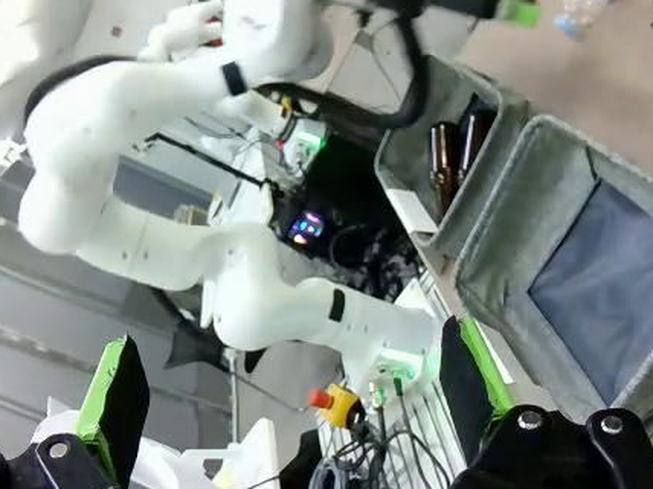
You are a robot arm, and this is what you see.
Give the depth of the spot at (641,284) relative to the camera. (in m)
0.440

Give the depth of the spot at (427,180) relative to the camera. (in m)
0.837

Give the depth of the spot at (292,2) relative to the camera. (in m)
0.535

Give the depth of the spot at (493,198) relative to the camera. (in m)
0.543

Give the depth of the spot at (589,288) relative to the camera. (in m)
0.495

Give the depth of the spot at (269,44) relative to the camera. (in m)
0.552

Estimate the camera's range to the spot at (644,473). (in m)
0.082

